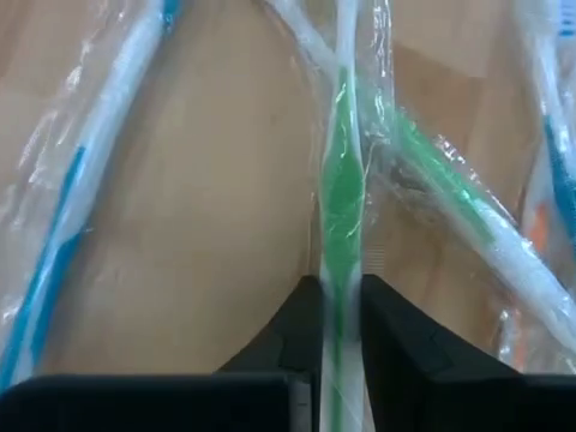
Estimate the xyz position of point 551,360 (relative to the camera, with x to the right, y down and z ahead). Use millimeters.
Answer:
(83, 46, 116)

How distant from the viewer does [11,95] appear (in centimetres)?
9.9

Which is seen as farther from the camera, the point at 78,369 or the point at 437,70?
the point at 437,70

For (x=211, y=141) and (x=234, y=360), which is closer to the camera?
(x=234, y=360)

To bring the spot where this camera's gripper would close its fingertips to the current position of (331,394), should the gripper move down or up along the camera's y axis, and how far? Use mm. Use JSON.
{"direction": "down", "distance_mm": 24}

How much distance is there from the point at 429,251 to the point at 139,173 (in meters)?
0.084

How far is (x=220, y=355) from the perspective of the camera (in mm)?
102

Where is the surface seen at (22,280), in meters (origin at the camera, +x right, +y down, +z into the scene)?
(-0.063, 0.015, 0.095)

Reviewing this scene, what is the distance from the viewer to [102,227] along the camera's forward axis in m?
0.100

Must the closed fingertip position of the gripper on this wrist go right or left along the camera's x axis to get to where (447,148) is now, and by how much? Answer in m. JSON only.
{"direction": "right", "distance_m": 0.034}

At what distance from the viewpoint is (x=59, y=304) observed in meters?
0.096

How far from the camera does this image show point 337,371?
0.315 ft

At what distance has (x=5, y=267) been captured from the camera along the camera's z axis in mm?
95

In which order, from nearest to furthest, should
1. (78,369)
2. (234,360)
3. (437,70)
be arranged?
(234,360), (78,369), (437,70)

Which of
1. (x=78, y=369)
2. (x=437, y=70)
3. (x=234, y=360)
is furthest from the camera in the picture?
(x=437, y=70)

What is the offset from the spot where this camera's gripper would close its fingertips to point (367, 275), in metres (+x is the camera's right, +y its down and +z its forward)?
(0.006, -0.004, -0.003)

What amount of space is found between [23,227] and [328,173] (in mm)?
78

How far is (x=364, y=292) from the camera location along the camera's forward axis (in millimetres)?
94

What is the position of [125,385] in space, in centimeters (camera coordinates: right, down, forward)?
(-1.4, 1.5, 3.5)

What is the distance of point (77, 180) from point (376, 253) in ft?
0.266

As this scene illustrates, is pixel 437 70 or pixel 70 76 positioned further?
pixel 437 70

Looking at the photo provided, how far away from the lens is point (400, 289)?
112 millimetres

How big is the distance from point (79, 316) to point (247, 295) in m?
0.041

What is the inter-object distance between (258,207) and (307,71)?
43 millimetres

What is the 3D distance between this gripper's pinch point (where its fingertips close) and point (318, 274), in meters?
0.008

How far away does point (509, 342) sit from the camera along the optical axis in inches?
4.55

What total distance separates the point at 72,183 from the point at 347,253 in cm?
7.2
